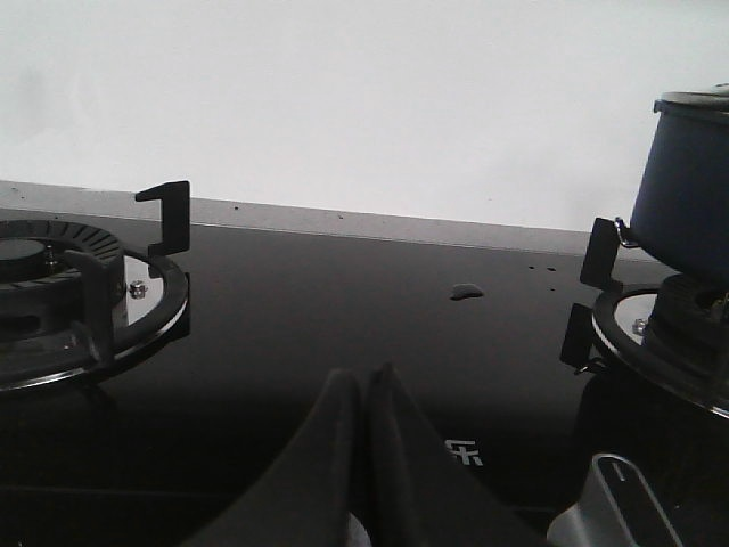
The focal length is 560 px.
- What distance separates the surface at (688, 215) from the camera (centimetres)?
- About 29.8 cm
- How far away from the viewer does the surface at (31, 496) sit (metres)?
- About 0.201 m
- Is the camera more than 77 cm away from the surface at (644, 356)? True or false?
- False
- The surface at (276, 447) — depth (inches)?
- About 9.3 in
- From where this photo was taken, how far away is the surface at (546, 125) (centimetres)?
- About 55.8 cm
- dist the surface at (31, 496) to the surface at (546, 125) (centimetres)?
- About 51.0 cm
